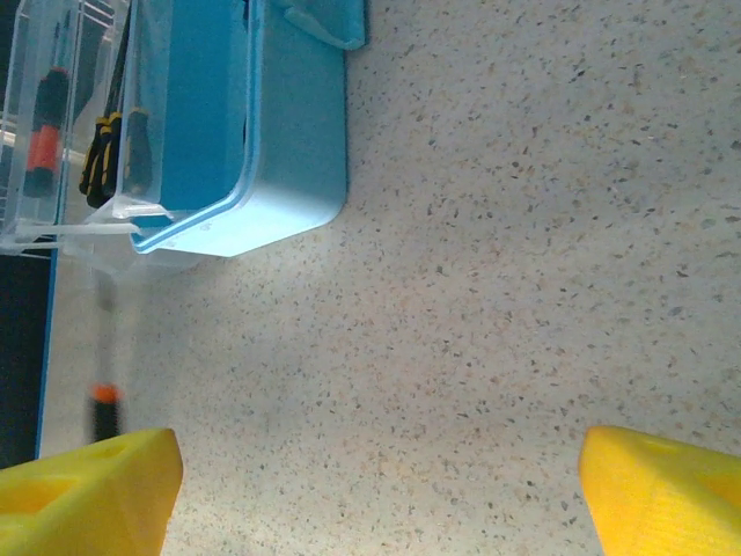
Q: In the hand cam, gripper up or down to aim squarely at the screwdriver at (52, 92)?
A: up
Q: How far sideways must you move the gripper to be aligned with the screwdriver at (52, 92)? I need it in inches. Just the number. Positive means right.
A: -9.1
